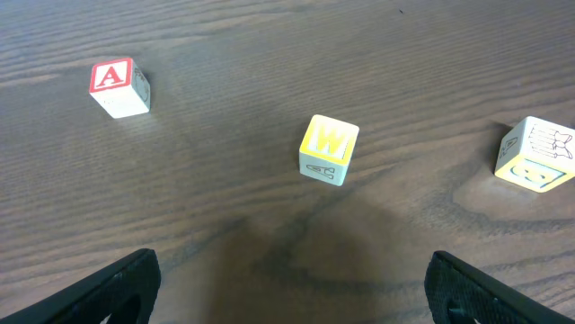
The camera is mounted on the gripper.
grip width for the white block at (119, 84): 4.1 centimeters
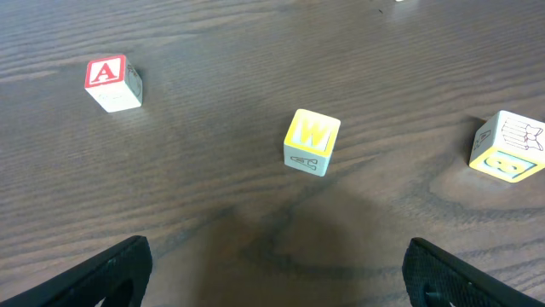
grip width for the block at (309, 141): 3.0 centimeters
